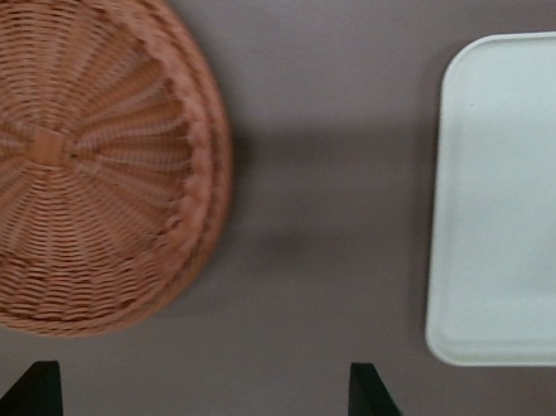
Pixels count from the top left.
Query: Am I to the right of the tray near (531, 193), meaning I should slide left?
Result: No
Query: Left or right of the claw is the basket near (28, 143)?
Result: Left
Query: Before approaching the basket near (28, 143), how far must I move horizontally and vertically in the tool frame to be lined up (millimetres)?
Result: Left: 161 mm, up: 69 mm
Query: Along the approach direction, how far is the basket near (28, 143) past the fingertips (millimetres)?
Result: 243 mm
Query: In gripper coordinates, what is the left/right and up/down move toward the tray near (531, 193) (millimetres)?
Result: Right: 232 mm, up: 31 mm
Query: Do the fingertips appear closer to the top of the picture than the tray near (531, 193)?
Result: No
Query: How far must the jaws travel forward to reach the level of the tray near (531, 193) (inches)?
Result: 8 in
